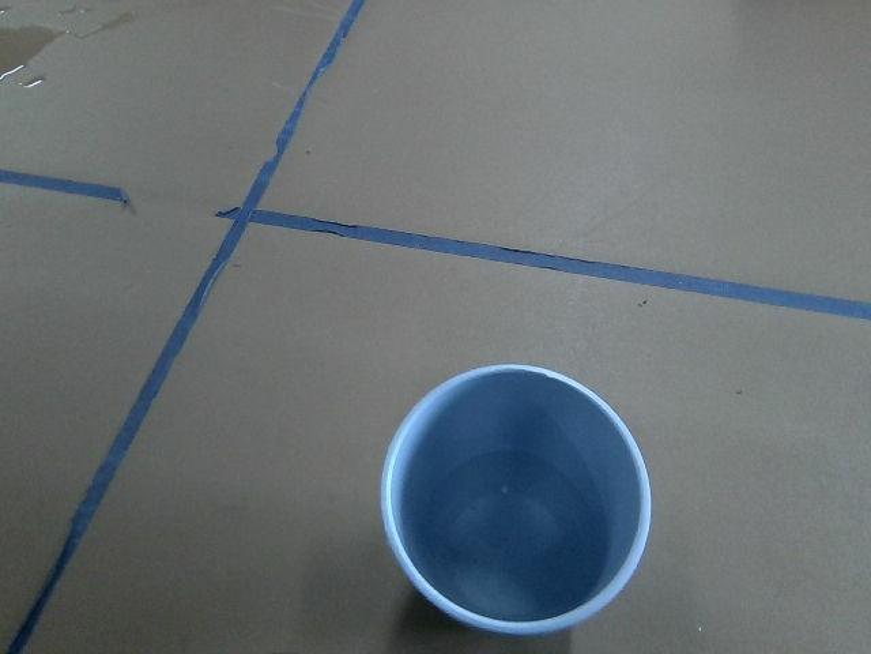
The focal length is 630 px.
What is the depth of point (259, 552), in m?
0.279
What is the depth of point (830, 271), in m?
0.333
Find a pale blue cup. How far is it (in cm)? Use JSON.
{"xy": [515, 487], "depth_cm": 26.4}
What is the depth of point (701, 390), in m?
0.304
